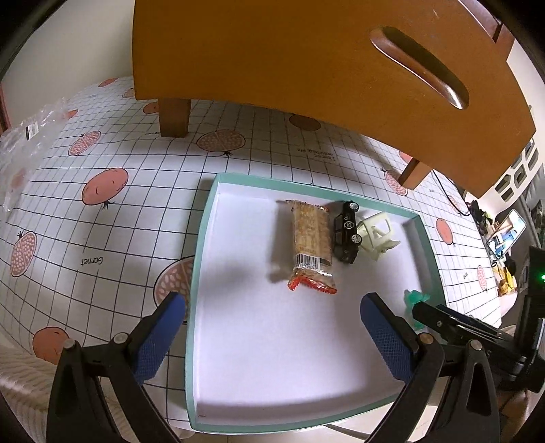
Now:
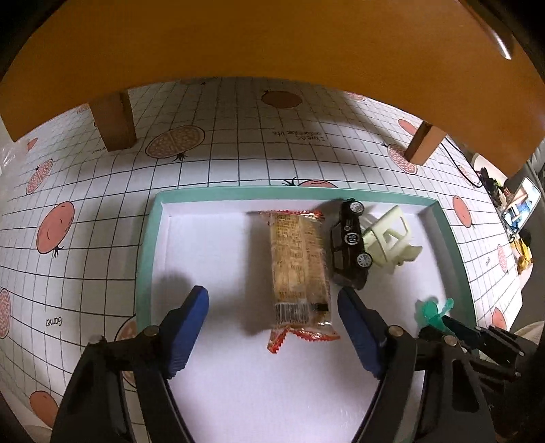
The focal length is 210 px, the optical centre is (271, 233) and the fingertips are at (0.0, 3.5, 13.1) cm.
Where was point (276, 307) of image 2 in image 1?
[296, 257]
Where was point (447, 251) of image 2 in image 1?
[424, 255]
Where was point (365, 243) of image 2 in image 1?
[358, 231]
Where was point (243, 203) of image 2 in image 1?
[275, 192]
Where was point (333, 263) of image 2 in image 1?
[335, 239]
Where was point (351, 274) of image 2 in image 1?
[347, 247]
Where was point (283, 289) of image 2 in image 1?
[302, 246]
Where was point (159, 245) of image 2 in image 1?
[212, 212]
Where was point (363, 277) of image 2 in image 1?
[355, 250]
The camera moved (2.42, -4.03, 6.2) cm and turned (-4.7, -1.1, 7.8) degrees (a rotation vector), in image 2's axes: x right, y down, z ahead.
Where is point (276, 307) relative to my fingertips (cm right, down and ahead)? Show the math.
In image 1: (296, 257)
Lens distortion: small
Without the rotation = (296, 257) rotated by (4.7, 1.1, -7.8) degrees = (302, 236)
Shift in y = 236 − 307 = -71 px
Pixels from centre = 236 − 233 = 3 px
Depth = (focal length × move down − pixels from centre × move ahead) / shift = (210 × (-4.03) − 3 × 6.2) / (-71) = (-846.3 − 18.6) / (-71) = -864.9 / (-71) = 12.2 cm
Right of the camera ≈ 0.3 cm
Down from the camera ≈ 4.5 cm
From the fingertips = (right, down, depth) − fingertips = (0.3, 4.5, 12.2) − (0.0, 3.5, 13.1) = (0.3, 1.0, -0.9) cm
Between the fingers? yes
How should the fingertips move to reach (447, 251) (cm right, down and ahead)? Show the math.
In image 1: (424, 255)
Lens distortion: too large to triangulate
Depth by eye ≈ 17.5 cm
Right of the camera ≈ 20.0 cm
Down from the camera ≈ 2.1 cm
From the fingertips = (right, down, depth) − fingertips = (20.0, 2.1, 17.5) − (0.0, 3.5, 13.1) = (20.0, -1.4, 4.4) cm
Between the fingers? no
